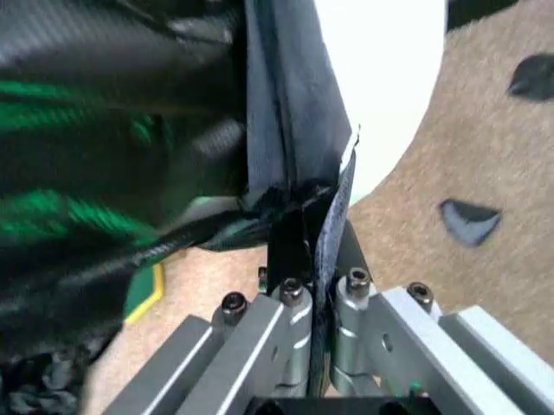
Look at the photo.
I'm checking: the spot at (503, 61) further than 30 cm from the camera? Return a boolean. true
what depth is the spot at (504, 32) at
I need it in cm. 42.2
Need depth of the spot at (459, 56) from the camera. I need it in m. 0.449
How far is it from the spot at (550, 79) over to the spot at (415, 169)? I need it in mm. 185
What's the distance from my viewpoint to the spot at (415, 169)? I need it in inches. 16.8
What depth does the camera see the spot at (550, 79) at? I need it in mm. 371
